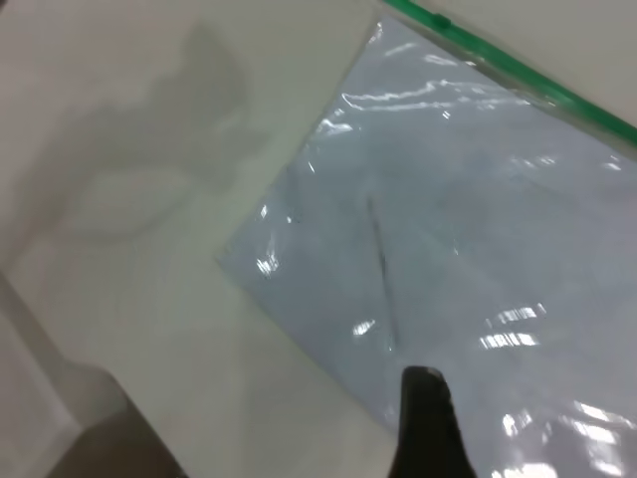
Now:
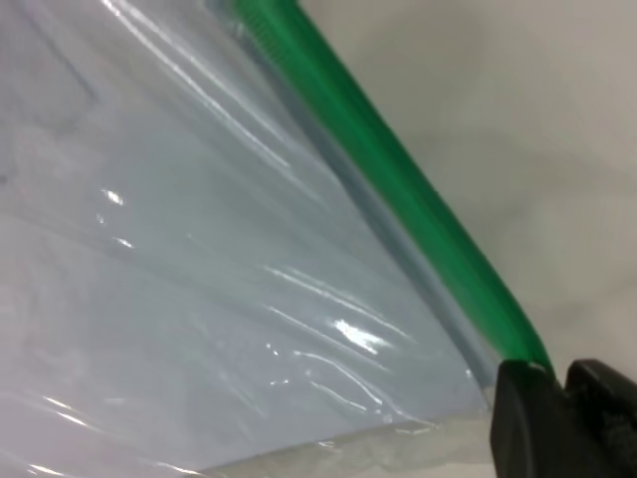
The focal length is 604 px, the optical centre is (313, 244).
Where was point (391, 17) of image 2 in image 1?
out of view
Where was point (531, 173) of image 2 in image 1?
out of view
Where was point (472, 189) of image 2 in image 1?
out of view
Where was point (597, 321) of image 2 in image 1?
out of view
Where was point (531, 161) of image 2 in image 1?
out of view
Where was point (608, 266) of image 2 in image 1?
out of view
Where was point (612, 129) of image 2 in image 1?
out of view
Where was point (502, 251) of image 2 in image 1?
out of view
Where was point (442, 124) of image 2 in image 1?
out of view
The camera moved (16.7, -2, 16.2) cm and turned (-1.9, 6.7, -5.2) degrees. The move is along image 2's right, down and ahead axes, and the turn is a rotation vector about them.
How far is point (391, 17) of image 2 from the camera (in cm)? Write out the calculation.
In image 1: out of view, so can't triangulate
Estimated depth ≈ 21.2 cm
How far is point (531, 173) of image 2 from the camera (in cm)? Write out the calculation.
In image 1: out of view, so can't triangulate
Estimated depth ≈ 18.1 cm
